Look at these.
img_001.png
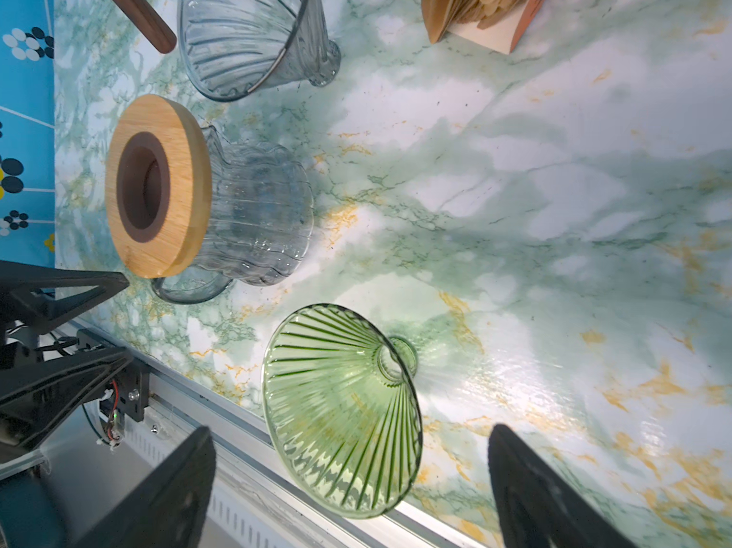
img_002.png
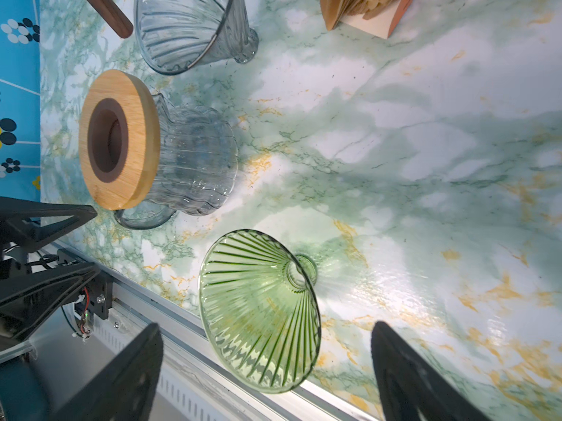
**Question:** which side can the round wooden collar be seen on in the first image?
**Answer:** left

